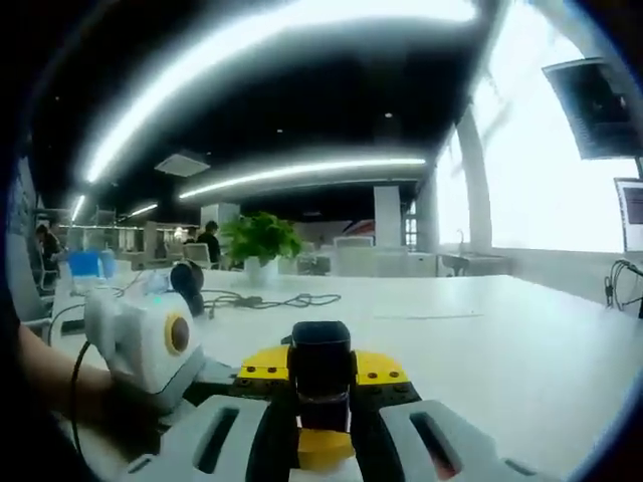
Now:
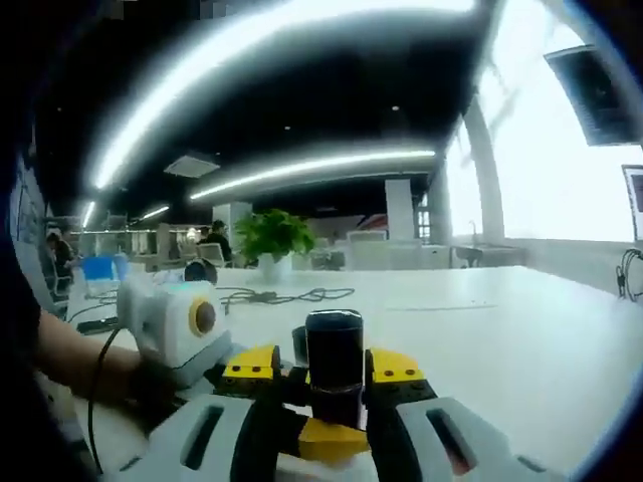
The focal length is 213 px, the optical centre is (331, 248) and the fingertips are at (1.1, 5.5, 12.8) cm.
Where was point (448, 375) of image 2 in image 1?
[435, 381]
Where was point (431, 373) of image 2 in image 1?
[418, 379]
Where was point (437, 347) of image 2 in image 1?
[424, 355]
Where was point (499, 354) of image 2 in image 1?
[486, 363]
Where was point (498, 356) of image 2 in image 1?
[485, 365]
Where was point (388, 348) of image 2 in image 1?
[372, 350]
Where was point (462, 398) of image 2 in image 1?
[448, 402]
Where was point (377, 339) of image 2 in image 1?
[362, 343]
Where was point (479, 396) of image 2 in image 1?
[466, 401]
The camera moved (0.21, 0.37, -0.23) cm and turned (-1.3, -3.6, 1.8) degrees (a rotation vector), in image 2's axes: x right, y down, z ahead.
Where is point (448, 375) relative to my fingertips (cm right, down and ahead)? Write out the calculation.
In image 1: (435, 381)
Lens distortion: too large to triangulate
Estimated depth: about 20.4 cm
Right of the camera: about 14.9 cm
Down from the camera: about 16.1 cm
Offset = (right, down, depth) - fingertips = (14.9, 16.1, 20.4) - (1.1, 5.5, 12.8) = (13.8, 10.6, 7.6) cm
Between the fingers? no
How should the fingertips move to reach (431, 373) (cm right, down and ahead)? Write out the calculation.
In image 1: (418, 379)
Lens distortion: too large to triangulate
Estimated depth: about 21.8 cm
Right of the camera: about 12.9 cm
Down from the camera: about 16.2 cm
Offset = (right, down, depth) - fingertips = (12.9, 16.2, 21.8) - (1.1, 5.5, 12.8) = (11.8, 10.7, 9.0) cm
Between the fingers? no
